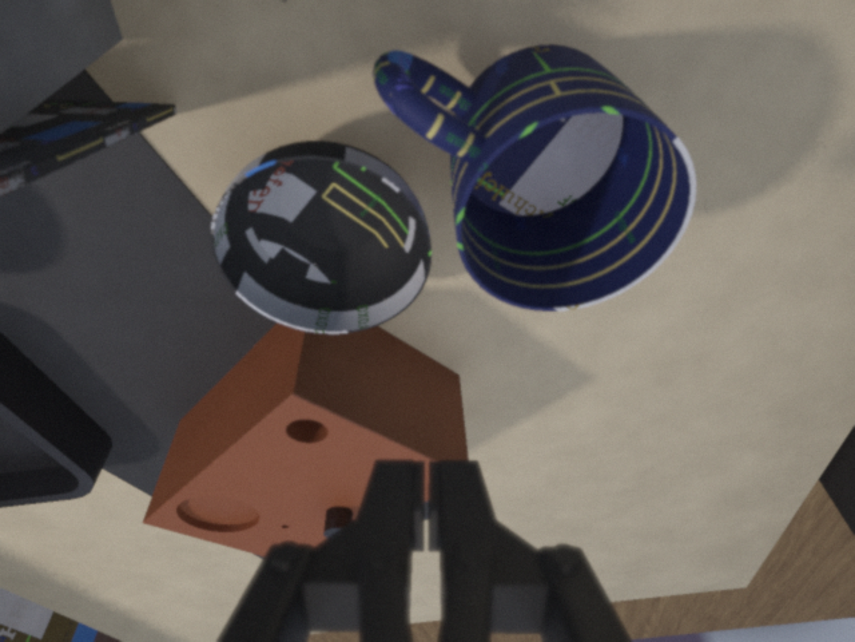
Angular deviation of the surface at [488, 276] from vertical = 1 degree
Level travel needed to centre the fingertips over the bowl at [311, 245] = 4 centimeters
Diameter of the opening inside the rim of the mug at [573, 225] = 7 centimeters
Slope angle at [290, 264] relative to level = 47 degrees
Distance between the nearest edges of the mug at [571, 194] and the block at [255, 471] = 9 centimeters
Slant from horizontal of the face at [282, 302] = 81 degrees
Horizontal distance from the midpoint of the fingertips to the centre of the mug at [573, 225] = 5 centimeters
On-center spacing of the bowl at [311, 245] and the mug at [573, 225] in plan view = 9 centimeters
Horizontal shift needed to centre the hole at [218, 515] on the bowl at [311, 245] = 17 centimeters
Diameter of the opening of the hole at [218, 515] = 4 centimeters
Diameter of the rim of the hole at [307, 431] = 2 centimeters
